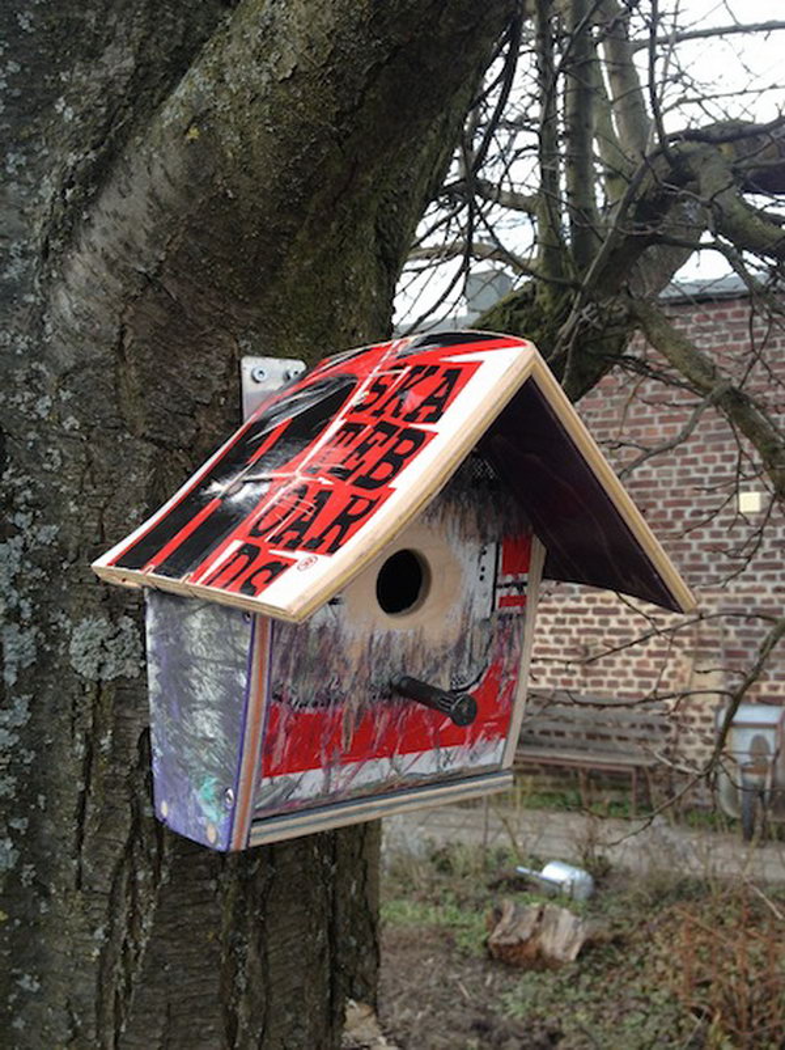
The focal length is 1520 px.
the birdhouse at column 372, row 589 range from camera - 925 mm
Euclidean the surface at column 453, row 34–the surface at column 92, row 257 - 269 mm
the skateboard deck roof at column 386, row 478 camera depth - 809 mm
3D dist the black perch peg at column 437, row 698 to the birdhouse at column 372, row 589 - 78 mm
